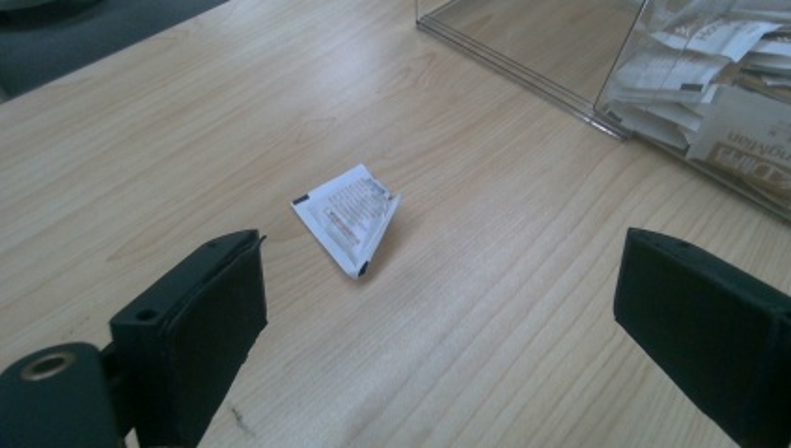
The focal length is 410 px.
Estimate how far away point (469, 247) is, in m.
0.22
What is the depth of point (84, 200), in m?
0.24
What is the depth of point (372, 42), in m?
0.32
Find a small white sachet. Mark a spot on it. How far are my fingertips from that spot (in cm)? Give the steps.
Where the fingertips would meet: at (430, 251), depth ≈ 11.4 cm
Small white sachet: at (344, 210), depth ≈ 22.6 cm
Forward = object depth - fingertip depth = 22.6 - 11.4 = 11.2 cm
Right of the fingertips ≈ -3.8 cm
Down from the fingertips ≈ -1.5 cm
Straight-line distance = √(forward² + right² + down²) = √(11.2² + (-3.8)² + (-1.5)²) = 11.9 cm
